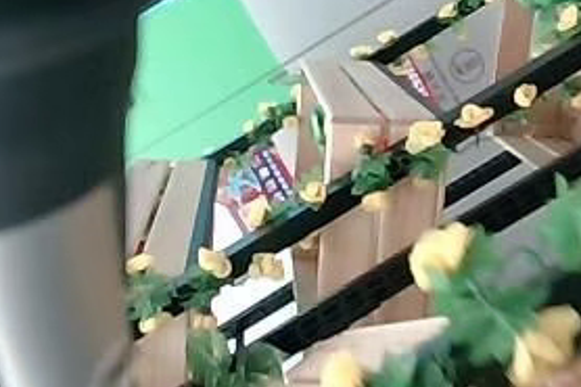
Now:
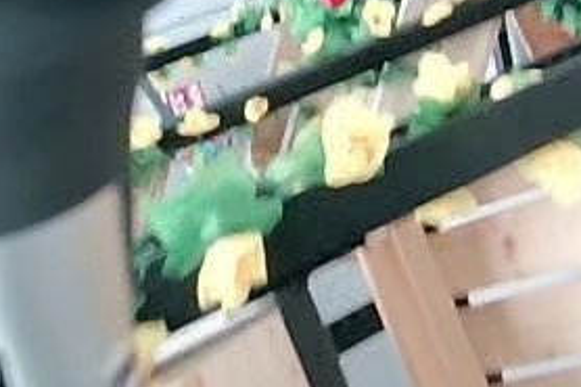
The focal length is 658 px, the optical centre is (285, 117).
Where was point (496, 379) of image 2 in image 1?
out of view
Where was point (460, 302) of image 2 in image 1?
out of view
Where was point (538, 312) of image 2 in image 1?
out of view
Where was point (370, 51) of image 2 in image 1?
out of view
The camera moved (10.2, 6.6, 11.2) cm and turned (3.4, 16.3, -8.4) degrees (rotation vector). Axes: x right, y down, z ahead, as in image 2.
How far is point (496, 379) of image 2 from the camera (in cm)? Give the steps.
Same point in image 1: out of view, so can't triangulate
Depth ~ 70.1 cm
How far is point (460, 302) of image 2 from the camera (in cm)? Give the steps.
Same point in image 1: out of view, so can't triangulate
Depth ~ 72.2 cm
